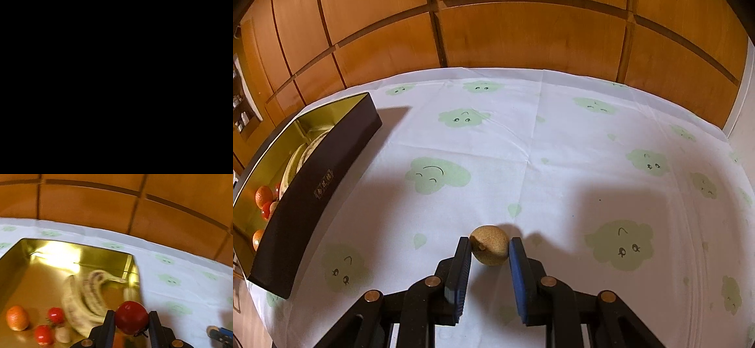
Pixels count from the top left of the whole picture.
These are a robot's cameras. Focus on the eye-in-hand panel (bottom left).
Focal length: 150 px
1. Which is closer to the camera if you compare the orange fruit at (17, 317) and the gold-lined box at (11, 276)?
The orange fruit.
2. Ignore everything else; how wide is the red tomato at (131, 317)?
2.6 cm.
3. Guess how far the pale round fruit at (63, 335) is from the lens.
18.3 cm.
